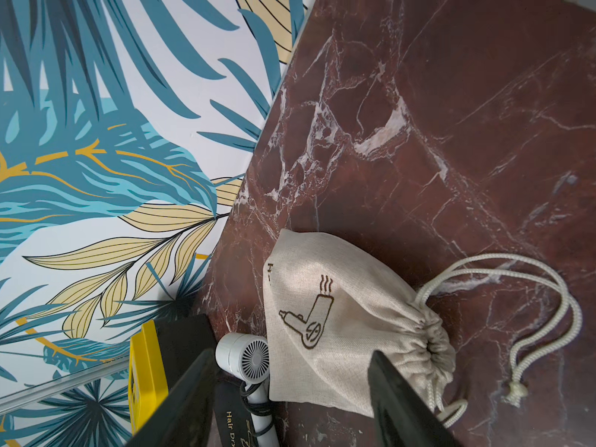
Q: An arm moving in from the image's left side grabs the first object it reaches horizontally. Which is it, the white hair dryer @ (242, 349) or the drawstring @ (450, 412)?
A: the white hair dryer
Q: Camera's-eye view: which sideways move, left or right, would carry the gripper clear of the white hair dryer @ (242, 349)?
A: right
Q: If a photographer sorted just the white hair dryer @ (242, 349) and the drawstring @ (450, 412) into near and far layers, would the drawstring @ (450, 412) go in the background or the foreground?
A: the foreground
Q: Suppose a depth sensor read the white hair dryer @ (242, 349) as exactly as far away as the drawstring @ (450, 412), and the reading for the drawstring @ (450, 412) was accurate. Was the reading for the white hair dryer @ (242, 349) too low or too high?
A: too low
